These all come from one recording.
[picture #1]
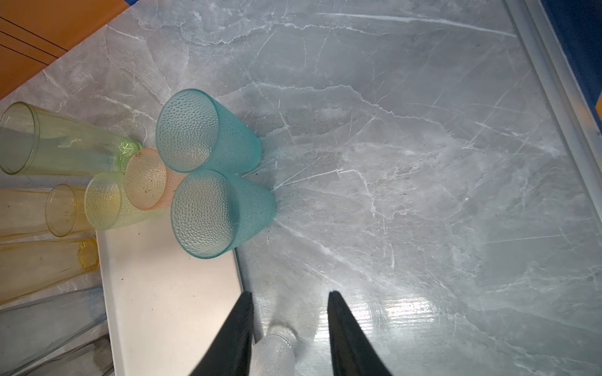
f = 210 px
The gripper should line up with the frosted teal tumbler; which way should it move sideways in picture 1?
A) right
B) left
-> B
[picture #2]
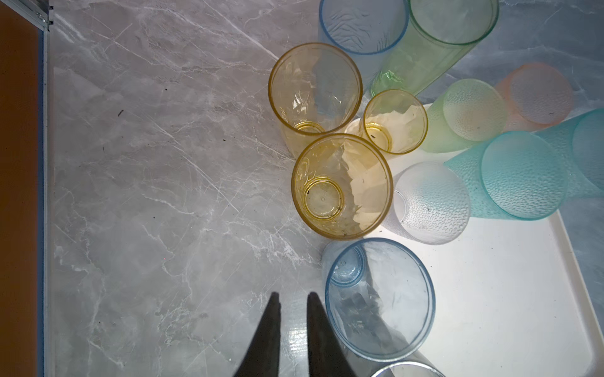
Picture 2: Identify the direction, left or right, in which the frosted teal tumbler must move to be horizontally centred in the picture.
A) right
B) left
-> B
